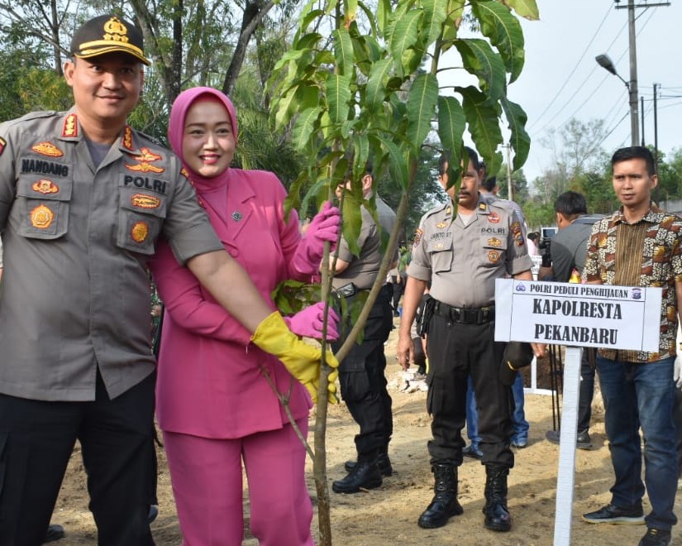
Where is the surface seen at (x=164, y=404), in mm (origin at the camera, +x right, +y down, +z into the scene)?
(-576, 432, 2660)

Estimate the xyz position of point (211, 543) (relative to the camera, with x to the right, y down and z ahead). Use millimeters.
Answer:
(-417, 867, 2607)

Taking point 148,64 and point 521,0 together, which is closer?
point 521,0

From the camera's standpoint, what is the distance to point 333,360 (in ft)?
7.74

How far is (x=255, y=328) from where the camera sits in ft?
8.11

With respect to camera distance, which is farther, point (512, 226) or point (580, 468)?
point (580, 468)

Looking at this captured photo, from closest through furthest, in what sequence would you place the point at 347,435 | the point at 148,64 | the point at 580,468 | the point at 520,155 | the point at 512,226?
the point at 520,155 → the point at 148,64 → the point at 512,226 → the point at 580,468 → the point at 347,435

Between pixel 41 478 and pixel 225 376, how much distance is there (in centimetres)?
63

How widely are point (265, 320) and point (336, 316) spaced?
22 centimetres

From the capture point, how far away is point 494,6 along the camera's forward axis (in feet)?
6.98

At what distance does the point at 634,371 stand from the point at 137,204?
8.64 feet

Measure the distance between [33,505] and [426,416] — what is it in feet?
16.9

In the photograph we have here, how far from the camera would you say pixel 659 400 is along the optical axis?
3.84 m

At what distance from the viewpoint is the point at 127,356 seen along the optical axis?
2390 millimetres

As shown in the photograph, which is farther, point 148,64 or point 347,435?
point 347,435

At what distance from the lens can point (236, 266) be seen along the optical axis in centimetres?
250

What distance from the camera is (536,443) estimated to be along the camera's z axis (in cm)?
617

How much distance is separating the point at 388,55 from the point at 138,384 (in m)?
1.20

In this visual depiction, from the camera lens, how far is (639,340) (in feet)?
8.37

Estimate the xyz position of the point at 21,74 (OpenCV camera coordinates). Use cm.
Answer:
(-556, -346, 1416)

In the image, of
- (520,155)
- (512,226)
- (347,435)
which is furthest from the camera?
(347,435)

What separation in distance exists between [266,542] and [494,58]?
164cm

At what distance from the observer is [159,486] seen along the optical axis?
16.8 feet
